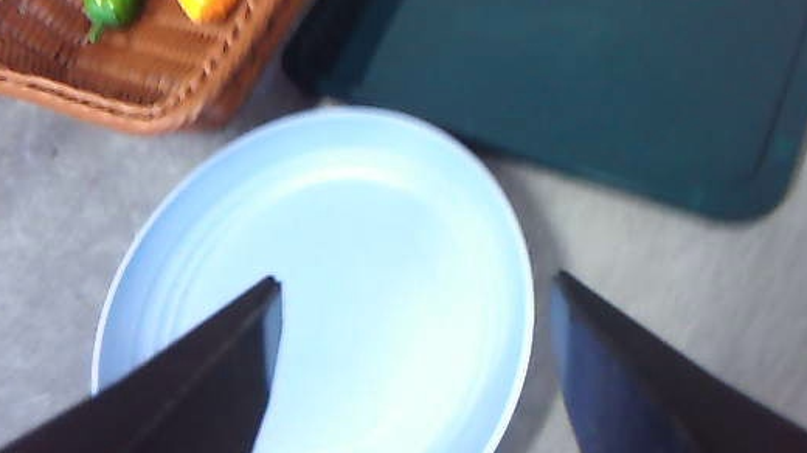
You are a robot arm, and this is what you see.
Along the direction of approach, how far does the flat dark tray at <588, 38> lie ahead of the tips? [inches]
9.7 inches
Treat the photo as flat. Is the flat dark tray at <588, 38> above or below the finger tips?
Above
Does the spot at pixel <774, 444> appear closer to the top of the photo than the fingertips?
No
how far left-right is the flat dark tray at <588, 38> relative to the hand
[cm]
Right: 8.9 centimeters
